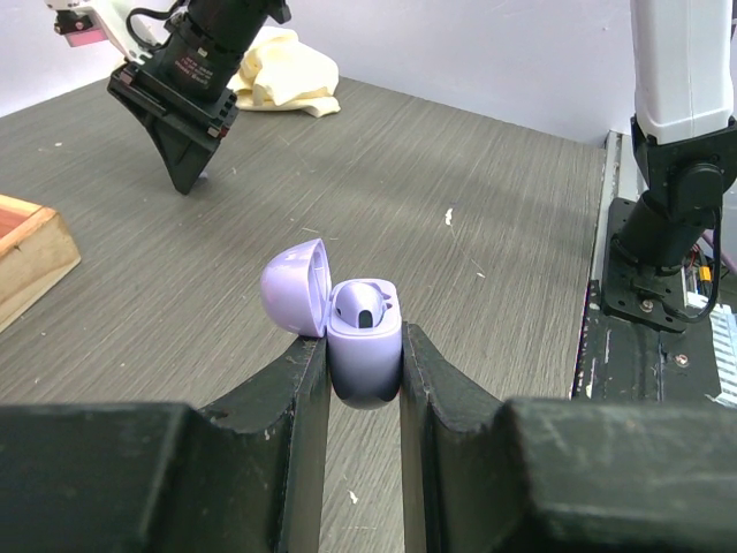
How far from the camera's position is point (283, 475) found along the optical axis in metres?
0.064

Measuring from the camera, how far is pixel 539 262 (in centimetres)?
44.3

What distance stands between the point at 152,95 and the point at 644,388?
18.52 inches

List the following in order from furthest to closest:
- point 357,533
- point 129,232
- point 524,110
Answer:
point 524,110, point 129,232, point 357,533

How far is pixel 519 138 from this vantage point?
2.087ft

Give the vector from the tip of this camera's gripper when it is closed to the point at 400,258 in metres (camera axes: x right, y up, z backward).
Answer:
(0.032, 0.035, -0.280)

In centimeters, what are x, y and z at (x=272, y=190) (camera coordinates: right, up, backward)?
(-10.5, 9.5, -49.0)

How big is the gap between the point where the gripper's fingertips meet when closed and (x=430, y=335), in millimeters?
224

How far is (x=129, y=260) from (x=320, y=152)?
0.264m

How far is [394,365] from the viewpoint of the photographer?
0.117 m

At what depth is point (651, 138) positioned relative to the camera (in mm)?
357

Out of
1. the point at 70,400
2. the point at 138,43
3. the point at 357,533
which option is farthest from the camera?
the point at 138,43

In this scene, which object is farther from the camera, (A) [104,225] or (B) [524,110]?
(B) [524,110]

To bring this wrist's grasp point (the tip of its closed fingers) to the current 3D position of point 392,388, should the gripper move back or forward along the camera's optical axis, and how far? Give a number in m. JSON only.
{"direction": "back", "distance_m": 0.029}

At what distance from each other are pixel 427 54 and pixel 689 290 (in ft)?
1.665

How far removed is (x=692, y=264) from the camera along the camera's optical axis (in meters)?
0.464

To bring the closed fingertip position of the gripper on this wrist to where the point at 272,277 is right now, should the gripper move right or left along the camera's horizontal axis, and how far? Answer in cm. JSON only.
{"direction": "left", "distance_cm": 2.3}

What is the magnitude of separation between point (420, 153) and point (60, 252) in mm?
409

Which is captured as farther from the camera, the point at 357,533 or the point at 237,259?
the point at 237,259

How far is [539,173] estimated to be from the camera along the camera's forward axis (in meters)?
0.570

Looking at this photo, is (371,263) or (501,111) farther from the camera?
(501,111)

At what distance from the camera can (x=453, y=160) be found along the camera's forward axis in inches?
22.64

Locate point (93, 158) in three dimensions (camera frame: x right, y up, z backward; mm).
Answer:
(-310, 135, -504)

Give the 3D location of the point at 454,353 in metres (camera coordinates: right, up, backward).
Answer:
(0.067, -0.059, -0.354)

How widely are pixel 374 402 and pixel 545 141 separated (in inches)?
24.42

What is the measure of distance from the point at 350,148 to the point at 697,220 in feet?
1.238

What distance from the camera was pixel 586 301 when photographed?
41.3 centimetres
